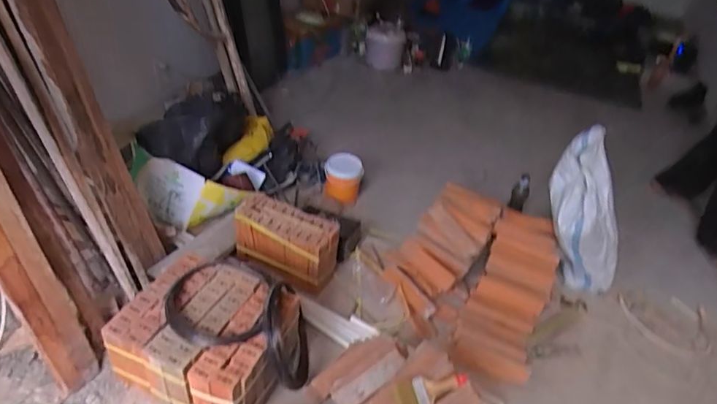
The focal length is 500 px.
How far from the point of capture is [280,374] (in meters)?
1.395

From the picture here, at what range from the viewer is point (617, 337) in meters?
1.797

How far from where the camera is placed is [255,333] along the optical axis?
1.288 m

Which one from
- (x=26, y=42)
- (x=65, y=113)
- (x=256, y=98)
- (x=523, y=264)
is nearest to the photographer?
(x=26, y=42)

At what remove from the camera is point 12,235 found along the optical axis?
3.754ft

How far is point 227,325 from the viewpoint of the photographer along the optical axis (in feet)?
4.245

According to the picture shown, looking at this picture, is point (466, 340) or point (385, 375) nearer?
point (385, 375)

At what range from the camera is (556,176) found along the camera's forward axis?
174.4 cm

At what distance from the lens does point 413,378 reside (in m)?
1.213

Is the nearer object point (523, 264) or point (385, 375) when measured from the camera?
point (385, 375)

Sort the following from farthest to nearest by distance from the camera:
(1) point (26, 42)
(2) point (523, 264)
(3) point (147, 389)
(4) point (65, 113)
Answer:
(2) point (523, 264), (3) point (147, 389), (4) point (65, 113), (1) point (26, 42)

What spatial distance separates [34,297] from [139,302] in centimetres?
23.4

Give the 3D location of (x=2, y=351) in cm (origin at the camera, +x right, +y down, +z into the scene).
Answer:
(-96.2, 40.3, 134.4)

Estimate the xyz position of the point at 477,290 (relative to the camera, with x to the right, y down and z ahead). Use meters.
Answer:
(0.419, 0.312, 1.746)

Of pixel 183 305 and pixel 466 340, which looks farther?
pixel 466 340

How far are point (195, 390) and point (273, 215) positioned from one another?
0.621 meters

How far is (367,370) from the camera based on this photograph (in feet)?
4.471

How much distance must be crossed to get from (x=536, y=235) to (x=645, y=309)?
48.7cm

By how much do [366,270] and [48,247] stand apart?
0.964 m

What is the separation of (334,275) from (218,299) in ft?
1.601

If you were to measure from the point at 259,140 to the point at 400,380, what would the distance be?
44.04 inches

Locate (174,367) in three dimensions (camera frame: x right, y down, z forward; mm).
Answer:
(-445, 398, 1197)

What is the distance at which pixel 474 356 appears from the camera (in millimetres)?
1550
